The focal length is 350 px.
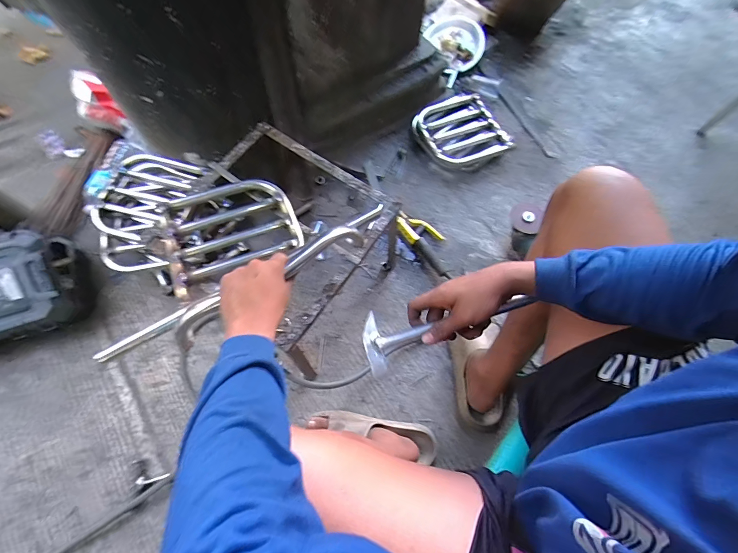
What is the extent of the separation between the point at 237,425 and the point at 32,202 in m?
1.229

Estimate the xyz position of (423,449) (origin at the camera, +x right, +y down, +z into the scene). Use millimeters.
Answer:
(123, 386, 782)

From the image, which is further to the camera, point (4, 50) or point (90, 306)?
point (4, 50)

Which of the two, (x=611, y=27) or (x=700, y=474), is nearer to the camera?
(x=700, y=474)

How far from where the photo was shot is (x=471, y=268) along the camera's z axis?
988 millimetres

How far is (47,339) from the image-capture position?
0.885 metres

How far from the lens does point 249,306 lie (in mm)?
428

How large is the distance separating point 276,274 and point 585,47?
5.057ft

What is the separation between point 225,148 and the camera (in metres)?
0.916

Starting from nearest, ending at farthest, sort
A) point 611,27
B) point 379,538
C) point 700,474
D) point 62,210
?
point 700,474 → point 379,538 → point 62,210 → point 611,27

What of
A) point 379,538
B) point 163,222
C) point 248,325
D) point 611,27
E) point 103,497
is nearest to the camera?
point 379,538

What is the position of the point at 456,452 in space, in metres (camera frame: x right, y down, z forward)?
(0.204, 0.408, 0.812)

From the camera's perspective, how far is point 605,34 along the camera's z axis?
4.443ft

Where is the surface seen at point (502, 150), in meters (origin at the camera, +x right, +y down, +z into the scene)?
(0.404, -0.380, 1.058)

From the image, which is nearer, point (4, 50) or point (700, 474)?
point (700, 474)

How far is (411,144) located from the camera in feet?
3.682

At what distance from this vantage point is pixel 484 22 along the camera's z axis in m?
1.291

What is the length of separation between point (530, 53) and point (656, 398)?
1.436 meters

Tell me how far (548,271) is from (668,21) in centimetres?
169.5

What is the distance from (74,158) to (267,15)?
0.845 metres

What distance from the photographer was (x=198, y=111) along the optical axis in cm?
80.1

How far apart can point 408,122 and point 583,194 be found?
73.8 centimetres

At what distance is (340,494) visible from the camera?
340 mm
